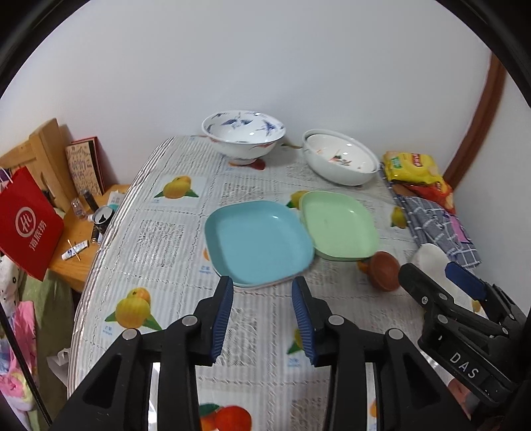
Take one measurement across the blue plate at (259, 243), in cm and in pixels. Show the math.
True span ≈ 14.3 cm
Opposite edges: (209, 254), (306, 231)
Span in pixels = √((306 − 209)² + (254 − 231)²) = 100 px
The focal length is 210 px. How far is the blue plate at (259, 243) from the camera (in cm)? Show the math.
Distance from the camera = focal length × true span / span in pixels = 210 × 14.3 / 100 = 30.0 cm
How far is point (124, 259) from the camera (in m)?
0.264
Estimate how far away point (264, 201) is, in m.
0.332
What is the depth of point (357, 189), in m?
0.442
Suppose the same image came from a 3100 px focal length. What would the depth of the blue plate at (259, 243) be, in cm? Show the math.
Distance from the camera = focal length × true span / span in pixels = 3100 × 14.3 / 100 = 443.3 cm
